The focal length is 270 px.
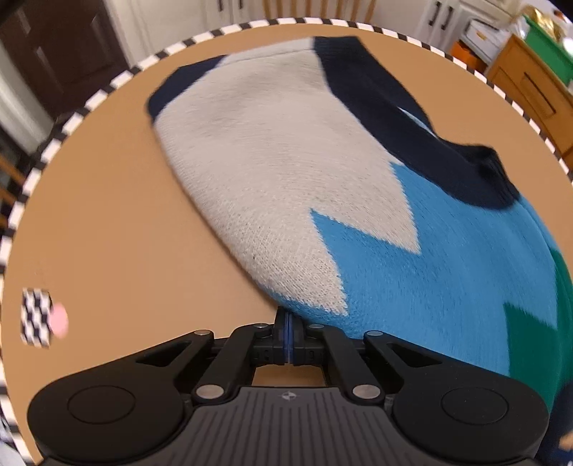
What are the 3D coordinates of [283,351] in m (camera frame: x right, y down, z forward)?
(-0.002, 0.040, 0.103)

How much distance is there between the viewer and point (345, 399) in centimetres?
6.0

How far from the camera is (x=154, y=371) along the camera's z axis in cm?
6.7

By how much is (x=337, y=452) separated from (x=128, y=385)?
0.184 ft

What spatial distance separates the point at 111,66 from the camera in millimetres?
1185

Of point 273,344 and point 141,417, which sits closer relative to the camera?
point 141,417

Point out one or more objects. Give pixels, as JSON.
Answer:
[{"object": "sweater", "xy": [304, 186]}]

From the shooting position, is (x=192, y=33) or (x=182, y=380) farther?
(x=192, y=33)

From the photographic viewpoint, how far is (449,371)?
0.214ft

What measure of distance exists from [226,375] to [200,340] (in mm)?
29

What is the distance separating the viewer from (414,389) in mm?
60

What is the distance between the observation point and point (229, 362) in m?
0.08

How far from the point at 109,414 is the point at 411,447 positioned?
0.07 metres

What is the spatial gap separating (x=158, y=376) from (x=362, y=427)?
0.06 metres

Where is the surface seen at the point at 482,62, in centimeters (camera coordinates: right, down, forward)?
(86.0, -83.5, 72.2)

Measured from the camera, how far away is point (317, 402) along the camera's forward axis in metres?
0.06

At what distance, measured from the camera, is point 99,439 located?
1.41 inches
